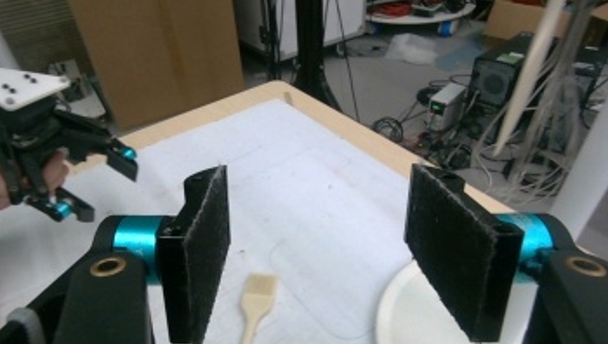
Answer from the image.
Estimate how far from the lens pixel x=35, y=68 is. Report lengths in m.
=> Approximately 2.14 m
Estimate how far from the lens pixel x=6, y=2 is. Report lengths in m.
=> Approximately 1.92 m
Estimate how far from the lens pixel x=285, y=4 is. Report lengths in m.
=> Approximately 2.11 m
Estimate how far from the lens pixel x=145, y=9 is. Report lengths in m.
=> Approximately 1.70 m
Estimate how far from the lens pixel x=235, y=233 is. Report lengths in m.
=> Approximately 0.46 m
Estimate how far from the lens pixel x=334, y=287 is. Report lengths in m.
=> Approximately 0.40 m
